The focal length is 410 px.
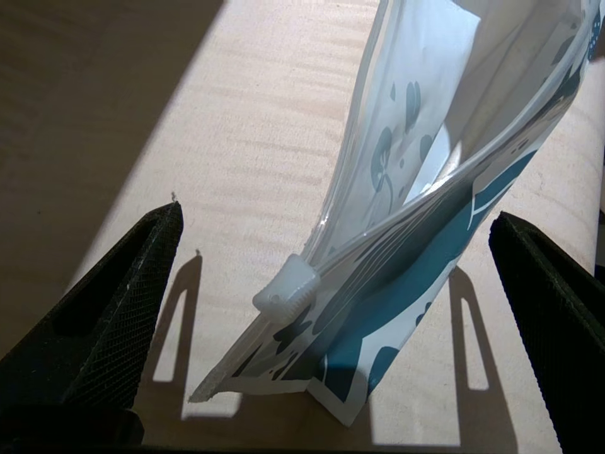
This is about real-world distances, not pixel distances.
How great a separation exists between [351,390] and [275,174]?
0.09 metres

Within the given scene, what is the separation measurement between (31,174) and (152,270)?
0.12 m

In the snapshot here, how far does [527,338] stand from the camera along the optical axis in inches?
3.92

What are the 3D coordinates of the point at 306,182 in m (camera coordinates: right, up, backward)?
(0.002, 0.019, -0.176)

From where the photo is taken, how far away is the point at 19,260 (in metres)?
0.16

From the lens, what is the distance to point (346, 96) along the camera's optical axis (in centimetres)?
19.2

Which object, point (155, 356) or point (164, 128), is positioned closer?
point (155, 356)

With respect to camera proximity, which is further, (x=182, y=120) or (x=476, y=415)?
(x=182, y=120)

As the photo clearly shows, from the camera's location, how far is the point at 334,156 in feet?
0.59

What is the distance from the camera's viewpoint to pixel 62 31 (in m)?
0.20

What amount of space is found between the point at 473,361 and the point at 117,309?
128 mm

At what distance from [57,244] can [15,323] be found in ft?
0.11

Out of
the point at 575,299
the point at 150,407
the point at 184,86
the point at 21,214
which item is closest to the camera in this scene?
the point at 575,299

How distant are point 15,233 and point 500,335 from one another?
0.640 feet

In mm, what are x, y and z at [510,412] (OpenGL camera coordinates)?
(75, -67, -145)

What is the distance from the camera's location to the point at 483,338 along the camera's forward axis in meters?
0.15

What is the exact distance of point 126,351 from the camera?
8.1cm

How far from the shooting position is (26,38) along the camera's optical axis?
0.657 feet

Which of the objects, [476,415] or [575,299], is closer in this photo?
[575,299]

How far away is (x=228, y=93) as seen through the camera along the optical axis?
0.19 meters

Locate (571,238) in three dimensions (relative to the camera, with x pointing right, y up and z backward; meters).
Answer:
(0.114, -0.005, -0.172)

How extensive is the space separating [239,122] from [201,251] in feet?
0.20

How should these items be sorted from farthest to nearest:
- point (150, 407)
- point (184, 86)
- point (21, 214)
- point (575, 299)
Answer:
point (184, 86)
point (21, 214)
point (150, 407)
point (575, 299)
